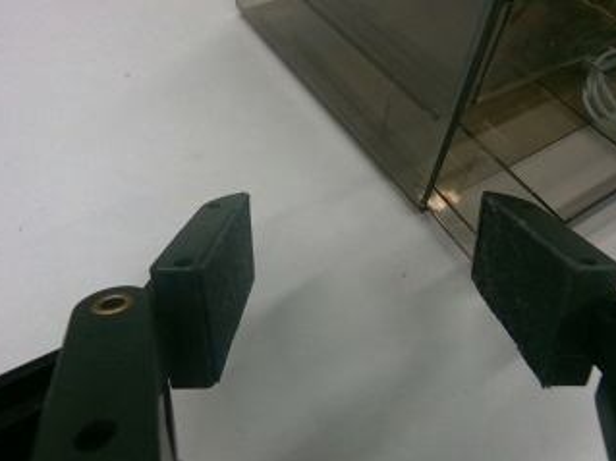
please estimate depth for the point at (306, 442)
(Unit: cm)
The point at (306, 442) sits about 9.6 cm away.
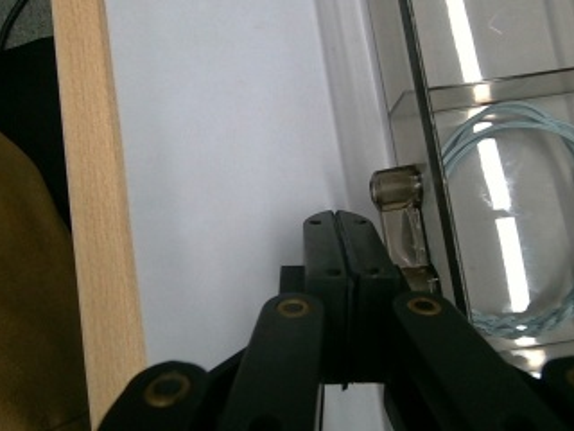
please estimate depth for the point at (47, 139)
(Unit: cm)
The point at (47, 139) sits about 22.5 cm away.
